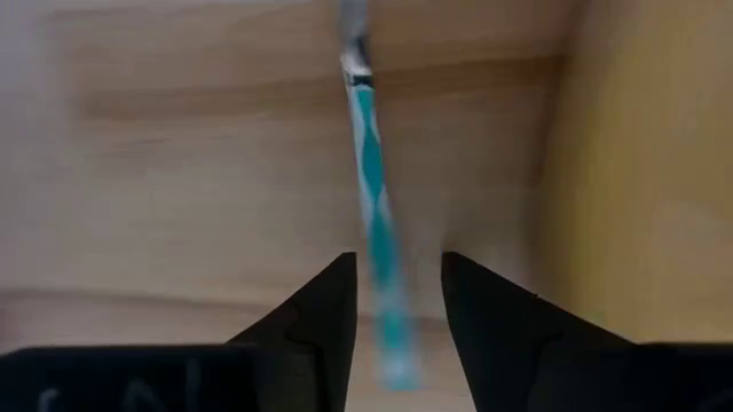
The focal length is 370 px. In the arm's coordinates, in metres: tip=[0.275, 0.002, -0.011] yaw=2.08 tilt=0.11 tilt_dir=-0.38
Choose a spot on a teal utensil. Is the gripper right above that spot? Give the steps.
Teal utensil: pixel (376, 234)
Where the gripper would land: (403, 258)
Offset right in the image ≈ -0.009 m
Offset up in the image ≈ 0.008 m
Image right, in the arm's axes = (cos(yaw), sin(yaw)) = (cos(2.08), sin(2.08)) = (-0.487, 0.873)
Image up, in the arm's axes = (-sin(yaw), cos(yaw)) = (-0.873, -0.487)
Move = offset right * image right + offset up * image up = -0.009 * (-0.487, 0.873) + 0.008 * (-0.873, -0.487) = (-0.003, -0.012) m
New position = tip + move = (0.275, 0.002) + (-0.003, -0.012) = (0.272, -0.010) m
Length of the move = sqrt((-0.003)^2 + (-0.012)^2) = 0.012 m
Lined up (within 0.02 m)? 0.012 < 0.02, so yes
